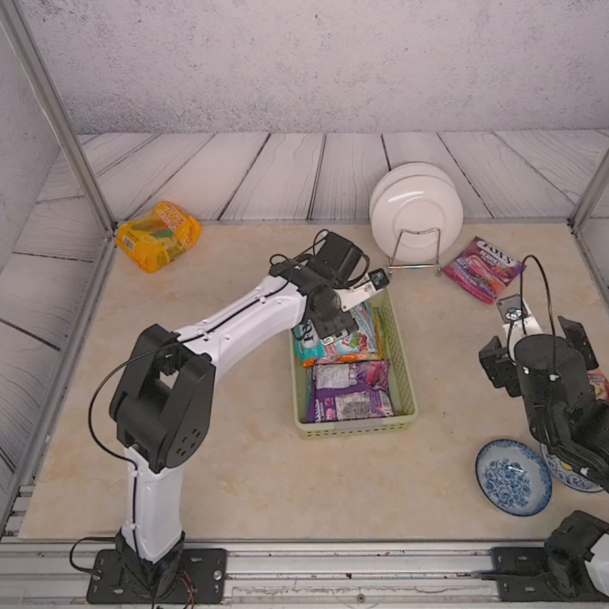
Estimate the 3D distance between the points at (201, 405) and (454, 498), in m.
0.532
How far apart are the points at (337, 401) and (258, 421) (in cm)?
15.7
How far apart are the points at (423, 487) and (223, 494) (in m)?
0.336
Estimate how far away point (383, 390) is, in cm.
89.9
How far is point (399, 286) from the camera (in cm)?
111.7
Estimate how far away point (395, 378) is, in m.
0.955
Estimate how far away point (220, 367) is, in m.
0.534
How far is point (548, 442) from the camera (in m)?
0.576
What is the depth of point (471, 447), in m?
0.877
